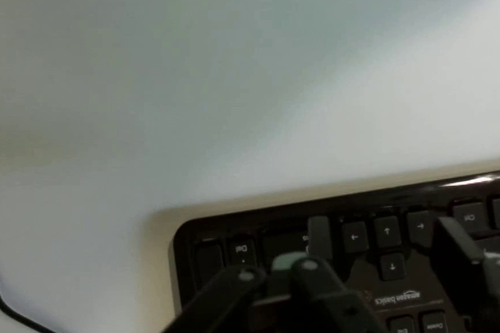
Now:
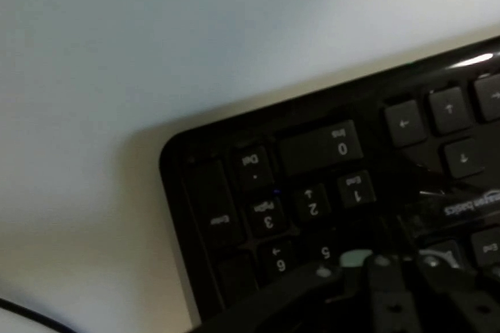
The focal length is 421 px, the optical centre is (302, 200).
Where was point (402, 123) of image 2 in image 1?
[353, 236]
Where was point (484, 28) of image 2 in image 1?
[422, 170]
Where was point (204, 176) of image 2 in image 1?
[206, 256]
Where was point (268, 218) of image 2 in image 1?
hidden
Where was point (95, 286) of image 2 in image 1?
[111, 321]
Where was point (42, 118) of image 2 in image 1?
[87, 192]
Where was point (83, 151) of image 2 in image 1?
[115, 220]
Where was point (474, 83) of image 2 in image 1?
[406, 215]
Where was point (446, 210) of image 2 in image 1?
[376, 300]
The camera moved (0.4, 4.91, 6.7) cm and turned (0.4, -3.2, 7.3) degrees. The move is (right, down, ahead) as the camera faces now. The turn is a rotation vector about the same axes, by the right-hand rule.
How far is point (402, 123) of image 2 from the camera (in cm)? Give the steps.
Match in image 1: (353, 236)
Lens distortion: small
With the camera's turn undone = (353, 236) rotated by (-0.4, 3.2, -7.3) degrees = (381, 231)
Shift in y = 231 − 123 = 108 px
Pixels from centre = 231 − 200 = 31 px
Depth = (focal length × move down − pixels from centre × move ahead) / shift = (421 × 4.91 − 31 × 6.7) / 108 = (2067.11 − 207.7) / 108 = 1859.41 / 108 = 17.2 cm
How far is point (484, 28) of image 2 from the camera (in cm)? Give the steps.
Match in image 1: (422, 170)
Lens distortion: small
With the camera's turn undone = (422, 170) rotated by (-0.4, 3.2, -7.3) degrees = (443, 156)
Shift in y = 156 − 28 = 128 px
Pixels from centre = 156 − 200 = -44 px
Depth = (focal length × move down − pixels from centre × move ahead) / shift = (421 × 4.91 − (-44) × 6.7) / 128 = (2067.11 − (-294.8)) / 128 = 2361.91 / 128 = 18.5 cm
